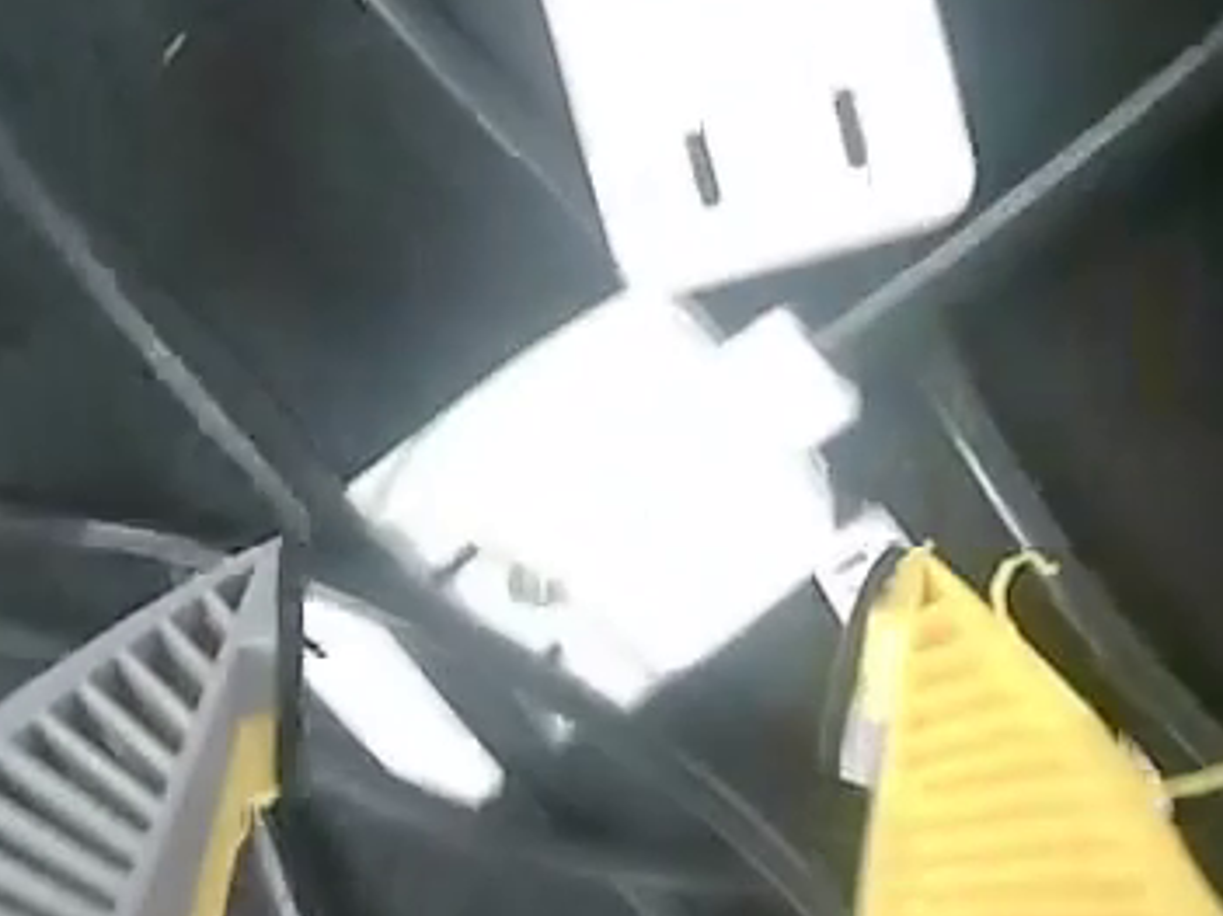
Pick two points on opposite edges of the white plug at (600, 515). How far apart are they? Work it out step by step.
True size ≈ 3.8 cm
Edges: (478, 612), (815, 346)
Size in the image = √((815 - 478)² + (612 - 346)²) = 429 px
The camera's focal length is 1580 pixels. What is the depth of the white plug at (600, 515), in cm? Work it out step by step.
Distance = focal length · true size / size in the image = 1580 · 3.8 / 429 = 14.0 cm
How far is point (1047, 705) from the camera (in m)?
0.105
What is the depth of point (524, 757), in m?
0.158
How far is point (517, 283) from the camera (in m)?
0.152
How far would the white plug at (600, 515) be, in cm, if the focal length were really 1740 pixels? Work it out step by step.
Distance = focal length · true size / size in the image = 1740 · 3.8 / 429 = 15.4 cm
